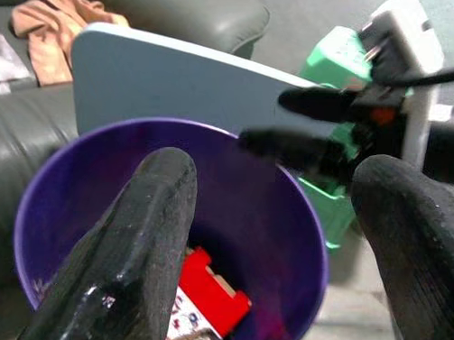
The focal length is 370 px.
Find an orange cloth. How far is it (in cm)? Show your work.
Position in the image: (50, 19)
Endpoints: (29, 51), (105, 12)
Size in pixels = √((105 − 29)² + (51 − 12)²) = 85 px
Real size ≈ 18.6 cm
Distance from the camera = focal length × real size ÷ size in pixels = 370 × 18.6 ÷ 85 = 81.0 cm
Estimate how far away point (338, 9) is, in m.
1.082
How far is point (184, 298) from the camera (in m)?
0.509
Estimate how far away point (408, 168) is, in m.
0.088
